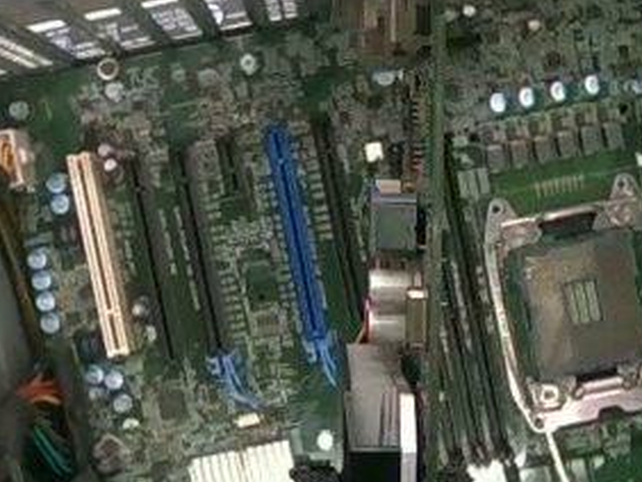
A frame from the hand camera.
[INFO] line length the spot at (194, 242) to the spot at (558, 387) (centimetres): 16.8
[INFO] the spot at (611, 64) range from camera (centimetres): 38.1
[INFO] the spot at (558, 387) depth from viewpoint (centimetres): 38.4
